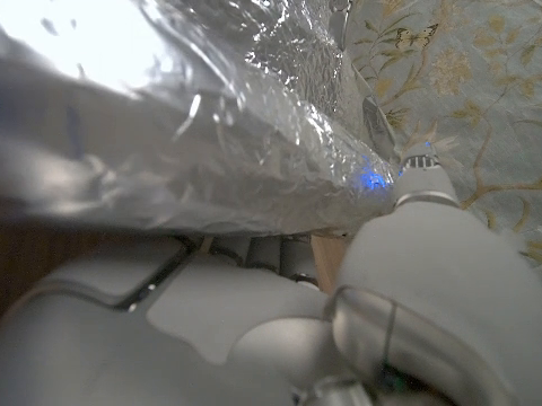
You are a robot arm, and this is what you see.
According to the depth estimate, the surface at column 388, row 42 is 57.9 centimeters from the camera.
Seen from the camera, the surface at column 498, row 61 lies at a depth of 43.7 centimeters.
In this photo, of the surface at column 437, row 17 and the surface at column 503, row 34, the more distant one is the surface at column 437, row 17.
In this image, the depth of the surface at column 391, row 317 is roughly 4.7 centimeters.
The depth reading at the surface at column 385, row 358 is 4.7 centimeters.
